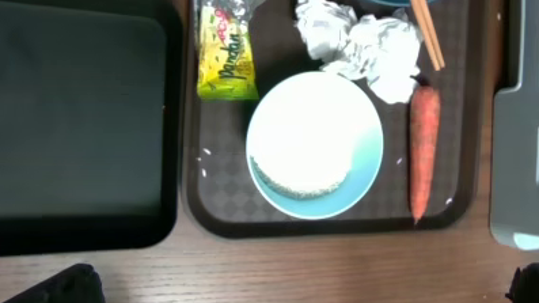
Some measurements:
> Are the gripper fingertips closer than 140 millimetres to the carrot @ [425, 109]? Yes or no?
No.
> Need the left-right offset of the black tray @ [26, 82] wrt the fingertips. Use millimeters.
206 millimetres left.
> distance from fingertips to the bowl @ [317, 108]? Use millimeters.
306 millimetres.
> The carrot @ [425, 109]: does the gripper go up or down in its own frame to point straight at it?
Down.
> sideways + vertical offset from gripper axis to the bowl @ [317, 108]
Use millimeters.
10 millimetres right; 84 millimetres down.
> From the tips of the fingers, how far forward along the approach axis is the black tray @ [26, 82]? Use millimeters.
234 millimetres.
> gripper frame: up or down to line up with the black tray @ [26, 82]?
Down.
